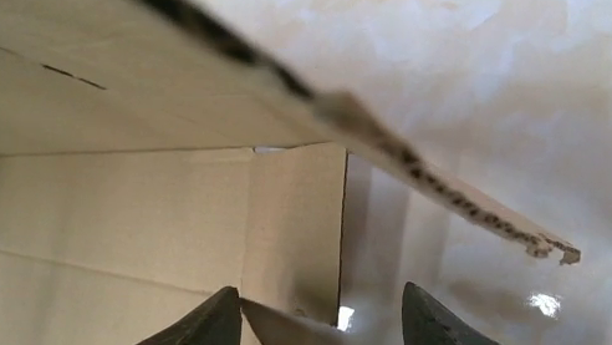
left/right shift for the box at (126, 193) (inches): 3.7 to the left
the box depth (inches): 9.1
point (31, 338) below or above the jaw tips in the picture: below
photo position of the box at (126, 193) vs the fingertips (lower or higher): higher
